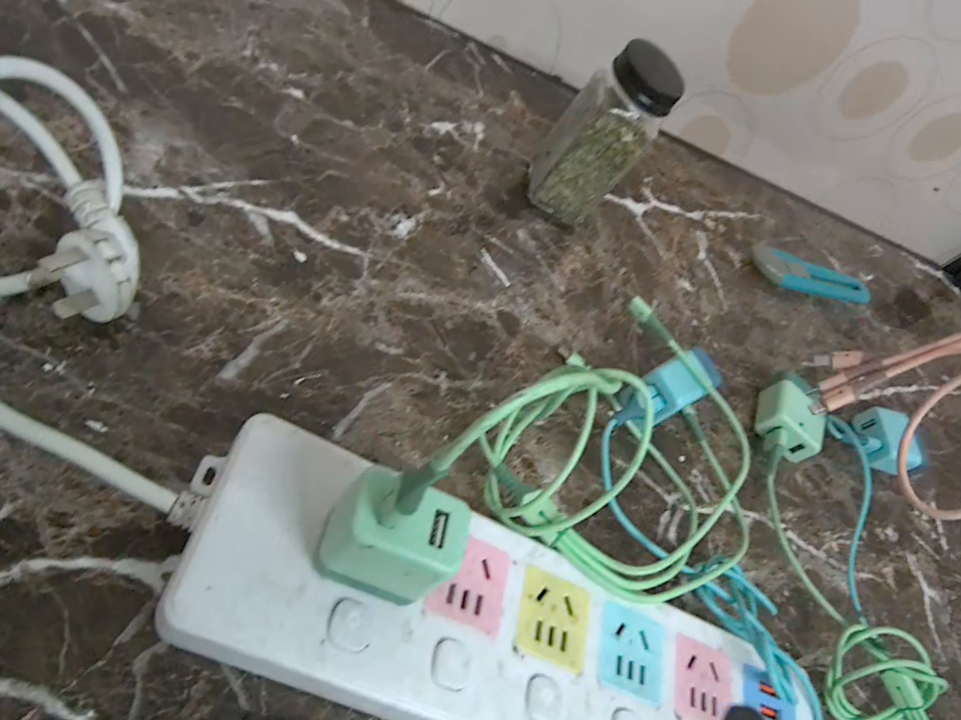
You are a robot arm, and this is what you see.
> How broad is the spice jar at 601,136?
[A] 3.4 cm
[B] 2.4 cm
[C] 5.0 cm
[C]
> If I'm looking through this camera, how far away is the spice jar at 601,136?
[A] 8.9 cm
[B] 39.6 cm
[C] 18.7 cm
[B]
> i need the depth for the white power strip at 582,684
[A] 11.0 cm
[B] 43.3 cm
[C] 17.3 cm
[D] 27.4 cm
[D]
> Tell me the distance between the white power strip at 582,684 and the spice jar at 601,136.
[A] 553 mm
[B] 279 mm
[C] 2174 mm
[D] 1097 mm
[B]
